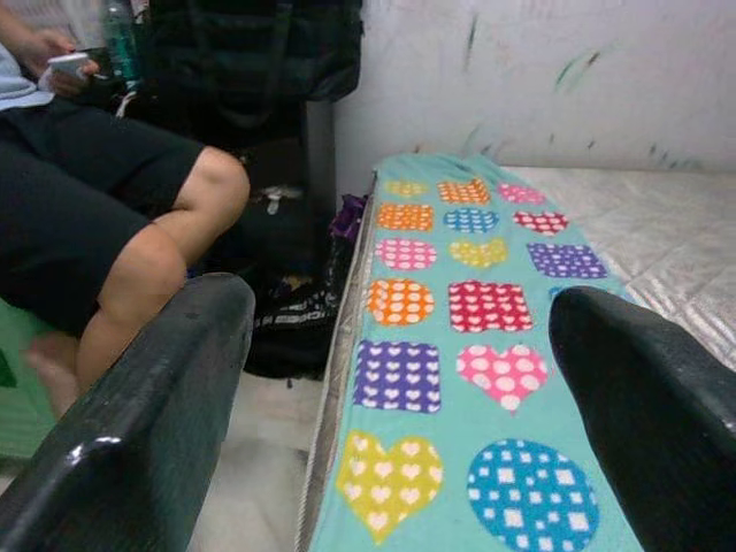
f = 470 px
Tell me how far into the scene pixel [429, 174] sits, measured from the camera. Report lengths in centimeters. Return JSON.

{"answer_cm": 124.1}

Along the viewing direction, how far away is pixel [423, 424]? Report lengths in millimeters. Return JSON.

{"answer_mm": 533}

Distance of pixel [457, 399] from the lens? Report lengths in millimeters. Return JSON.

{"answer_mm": 569}

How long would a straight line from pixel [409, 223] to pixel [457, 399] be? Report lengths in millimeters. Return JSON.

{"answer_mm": 492}

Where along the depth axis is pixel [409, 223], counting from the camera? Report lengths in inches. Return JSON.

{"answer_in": 38.9}

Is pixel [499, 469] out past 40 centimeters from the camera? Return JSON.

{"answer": true}

